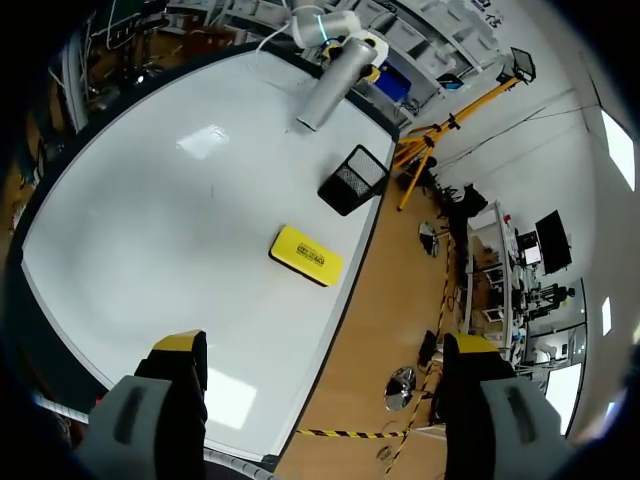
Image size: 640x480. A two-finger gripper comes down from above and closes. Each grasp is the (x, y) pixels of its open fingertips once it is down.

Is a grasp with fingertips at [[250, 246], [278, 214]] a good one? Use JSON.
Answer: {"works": false, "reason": "misses"}

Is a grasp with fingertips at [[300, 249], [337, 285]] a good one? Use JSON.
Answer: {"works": false, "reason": "finger_hits_object"}

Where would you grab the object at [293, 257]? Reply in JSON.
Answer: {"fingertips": [[307, 290], [330, 247]]}

